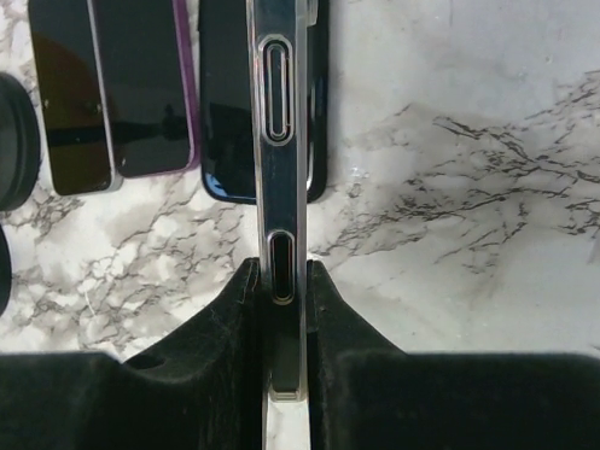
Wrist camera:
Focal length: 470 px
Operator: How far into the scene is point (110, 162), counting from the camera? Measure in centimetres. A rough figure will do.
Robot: Point (110, 162) sits about 31 centimetres away.
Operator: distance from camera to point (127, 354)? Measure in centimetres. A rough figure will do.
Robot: 33 centimetres.
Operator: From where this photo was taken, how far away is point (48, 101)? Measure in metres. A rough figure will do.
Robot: The depth is 0.33 metres.
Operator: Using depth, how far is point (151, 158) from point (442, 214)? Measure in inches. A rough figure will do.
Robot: Best guess: 7 inches.
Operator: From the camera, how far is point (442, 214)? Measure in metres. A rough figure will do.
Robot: 0.21 metres.
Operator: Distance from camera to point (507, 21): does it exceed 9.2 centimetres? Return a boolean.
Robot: true
